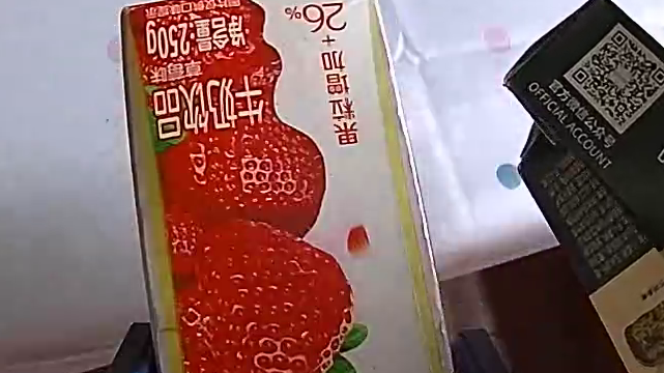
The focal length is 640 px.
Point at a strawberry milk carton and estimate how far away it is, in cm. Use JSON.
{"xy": [299, 339], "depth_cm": 9.1}
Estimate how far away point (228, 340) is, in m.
0.090
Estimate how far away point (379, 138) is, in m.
0.100
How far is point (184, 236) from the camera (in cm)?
9.3
